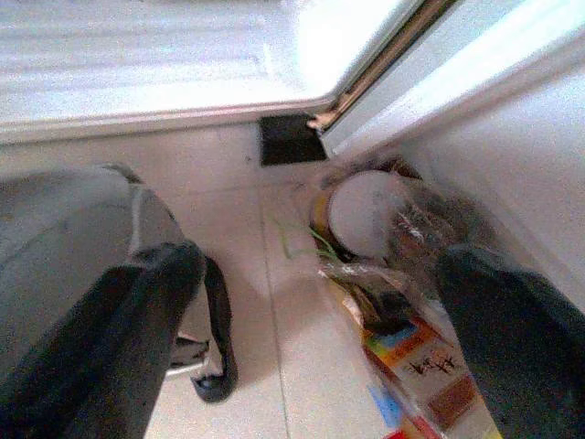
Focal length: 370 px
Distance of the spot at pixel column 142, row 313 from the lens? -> 6.8 cm
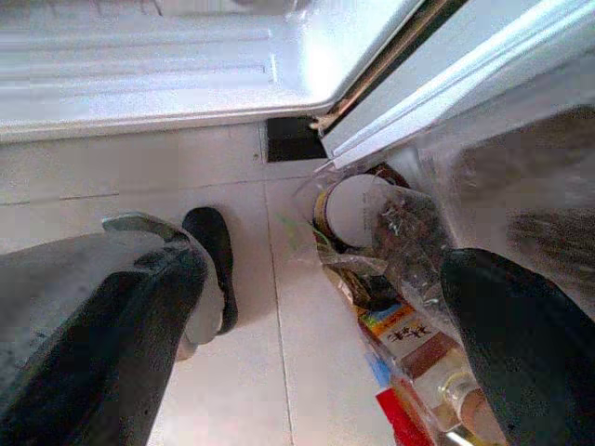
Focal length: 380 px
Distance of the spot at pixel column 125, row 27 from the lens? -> 48.1 cm
